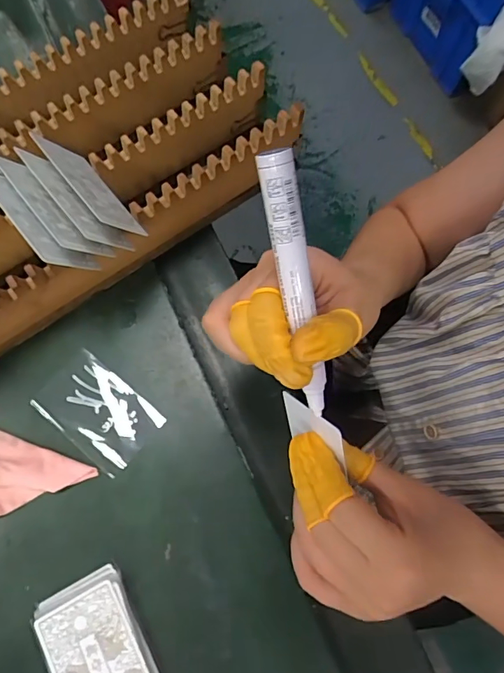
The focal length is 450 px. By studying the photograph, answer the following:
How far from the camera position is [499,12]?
3.871 ft

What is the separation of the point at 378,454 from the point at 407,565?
0.251 meters

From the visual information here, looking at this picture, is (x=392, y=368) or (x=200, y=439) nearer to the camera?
(x=200, y=439)

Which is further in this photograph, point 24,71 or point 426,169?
point 426,169

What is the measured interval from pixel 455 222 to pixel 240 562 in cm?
30.8

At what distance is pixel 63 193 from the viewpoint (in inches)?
11.63

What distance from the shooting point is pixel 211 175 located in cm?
34.5

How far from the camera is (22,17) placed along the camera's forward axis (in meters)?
0.449

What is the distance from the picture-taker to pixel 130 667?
0.278 metres

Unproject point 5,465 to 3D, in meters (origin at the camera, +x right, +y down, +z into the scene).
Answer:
(-0.174, 0.091, 0.311)

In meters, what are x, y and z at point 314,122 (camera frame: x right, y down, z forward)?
(0.171, -0.588, 1.252)

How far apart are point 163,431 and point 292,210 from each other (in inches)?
8.28

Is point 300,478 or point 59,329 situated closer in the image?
point 300,478

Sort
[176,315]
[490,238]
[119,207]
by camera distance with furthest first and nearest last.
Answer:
1. [176,315]
2. [119,207]
3. [490,238]

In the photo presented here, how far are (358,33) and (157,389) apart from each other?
57.36 inches

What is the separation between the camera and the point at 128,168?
1.164ft

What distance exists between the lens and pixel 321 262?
0.238 meters

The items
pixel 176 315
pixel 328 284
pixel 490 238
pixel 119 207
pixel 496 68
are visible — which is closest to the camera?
pixel 328 284

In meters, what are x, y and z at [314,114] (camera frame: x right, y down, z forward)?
(0.171, -0.613, 1.257)

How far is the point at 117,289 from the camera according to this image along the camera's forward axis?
14.30 inches

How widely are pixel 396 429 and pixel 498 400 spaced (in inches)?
4.16

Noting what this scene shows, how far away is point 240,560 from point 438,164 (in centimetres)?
128.4

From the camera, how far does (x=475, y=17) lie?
1.207 metres
